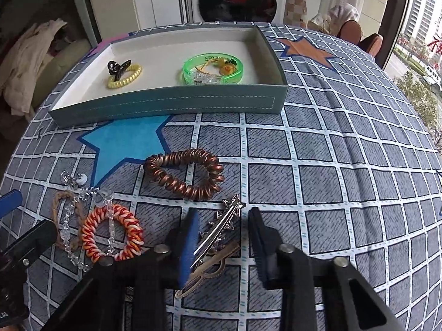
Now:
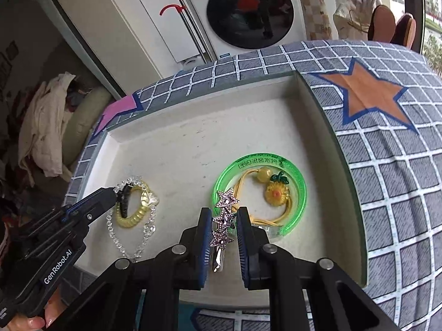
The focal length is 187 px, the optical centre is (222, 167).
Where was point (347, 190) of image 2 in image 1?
[273, 62]
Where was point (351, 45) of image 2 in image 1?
[305, 31]
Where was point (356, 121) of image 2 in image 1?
[290, 57]
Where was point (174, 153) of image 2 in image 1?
[162, 55]
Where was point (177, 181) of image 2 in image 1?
[163, 65]
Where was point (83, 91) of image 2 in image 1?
[68, 40]
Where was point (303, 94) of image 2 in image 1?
[258, 38]
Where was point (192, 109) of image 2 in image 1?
[181, 36]
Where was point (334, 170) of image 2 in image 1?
[267, 62]
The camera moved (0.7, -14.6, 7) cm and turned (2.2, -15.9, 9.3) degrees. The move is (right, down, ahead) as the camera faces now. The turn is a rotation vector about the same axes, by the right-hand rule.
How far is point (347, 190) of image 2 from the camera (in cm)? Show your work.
Match in image 1: (273, 62)
Lens distortion: too large to triangulate
Depth ≈ 10.6 cm
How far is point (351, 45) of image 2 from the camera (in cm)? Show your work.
Match in image 1: (305, 31)
Lens distortion: too large to triangulate
Depth ≈ 22.6 cm
